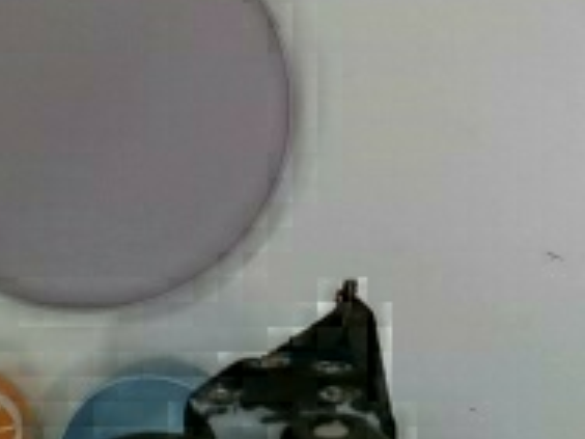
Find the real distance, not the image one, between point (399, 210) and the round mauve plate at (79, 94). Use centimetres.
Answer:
about 18.7cm
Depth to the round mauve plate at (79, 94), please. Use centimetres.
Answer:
about 51.9cm
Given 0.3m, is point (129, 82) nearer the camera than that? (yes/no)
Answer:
no
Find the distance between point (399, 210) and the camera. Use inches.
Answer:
about 21.3in
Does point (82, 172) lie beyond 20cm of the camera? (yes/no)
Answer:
yes
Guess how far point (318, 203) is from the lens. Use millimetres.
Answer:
about 537mm
